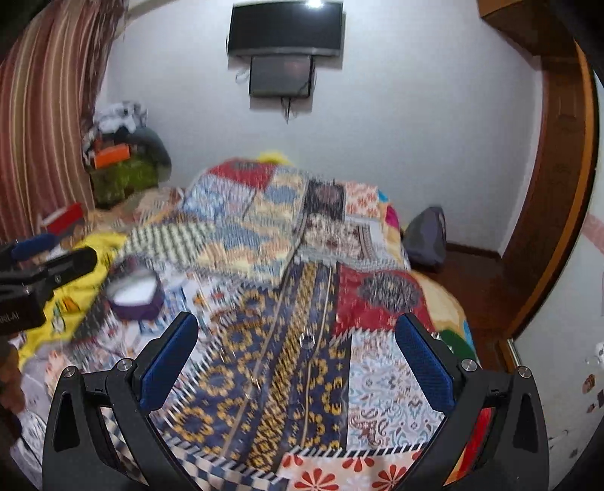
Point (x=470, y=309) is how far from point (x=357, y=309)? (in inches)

Around 52.0 in, point to point.

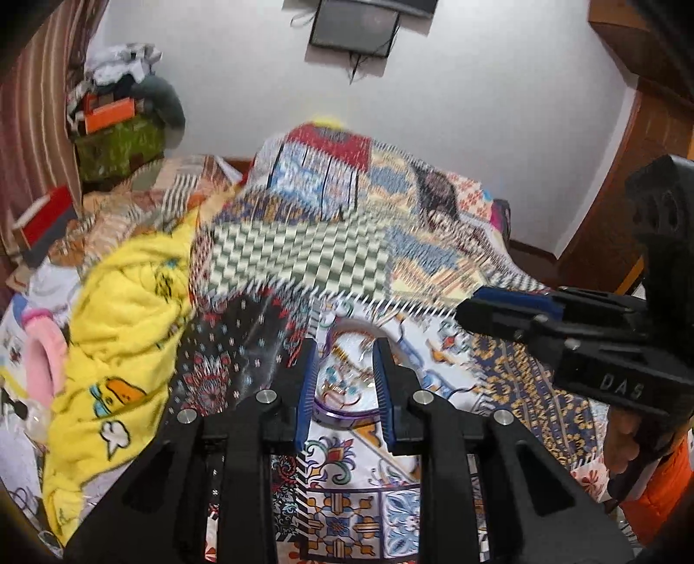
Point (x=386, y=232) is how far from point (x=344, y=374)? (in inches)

Around 9.5 in, point to point.

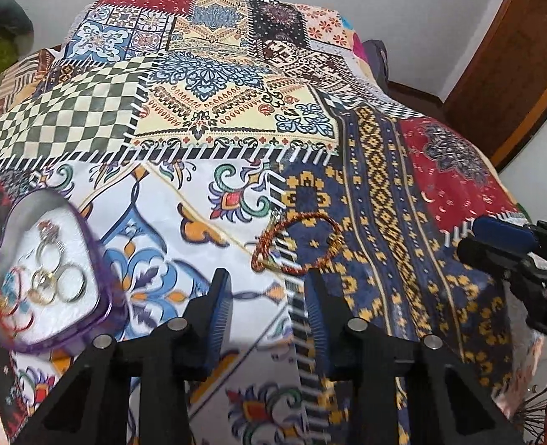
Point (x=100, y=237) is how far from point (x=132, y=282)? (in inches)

Around 1.5 in, point to point.

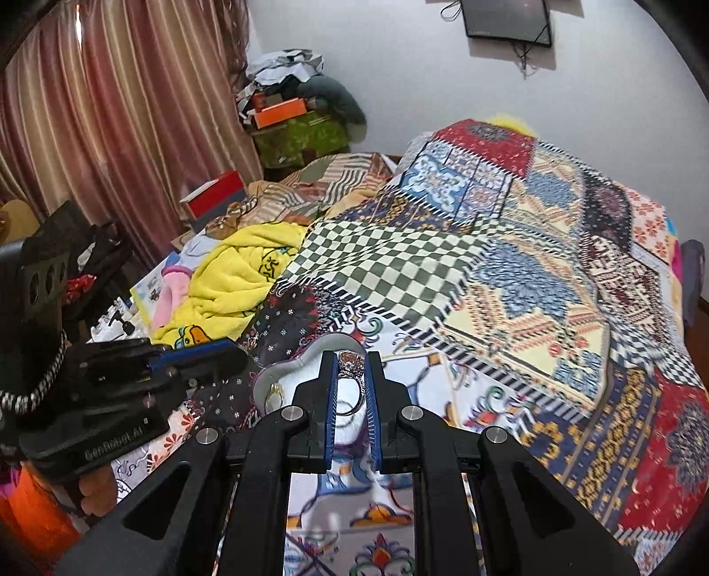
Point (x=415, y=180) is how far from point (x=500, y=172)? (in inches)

Around 8.1 in, point to point.

